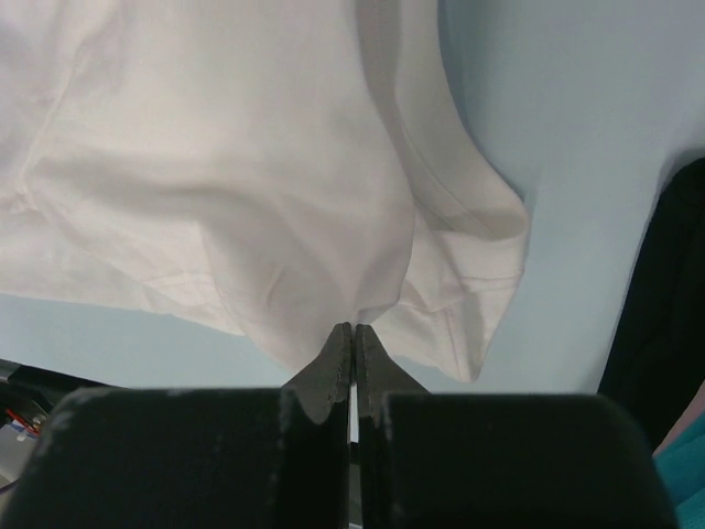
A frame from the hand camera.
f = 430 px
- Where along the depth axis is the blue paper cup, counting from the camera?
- no blue paper cup in this image
